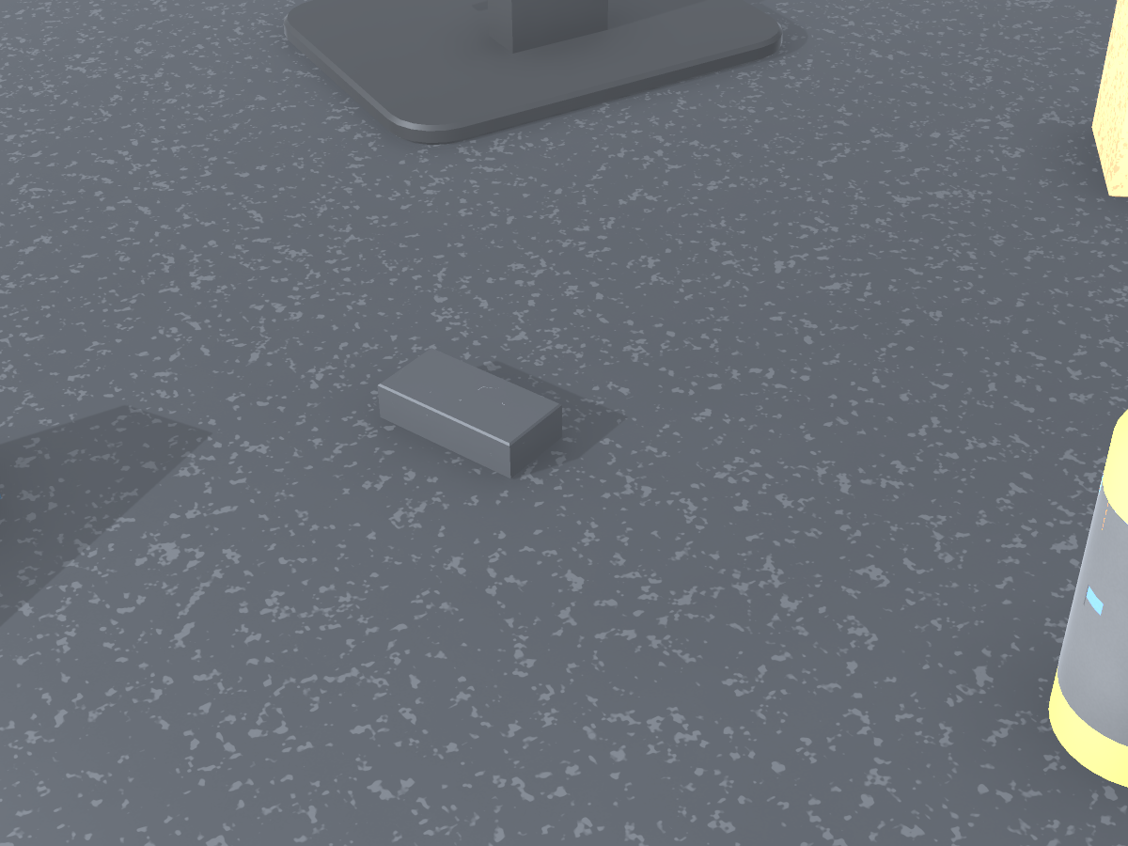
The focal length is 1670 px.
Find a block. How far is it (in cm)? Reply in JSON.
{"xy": [471, 412], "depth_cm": 57.7}
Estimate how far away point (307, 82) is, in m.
0.82
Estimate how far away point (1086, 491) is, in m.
0.56
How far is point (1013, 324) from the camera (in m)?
0.65
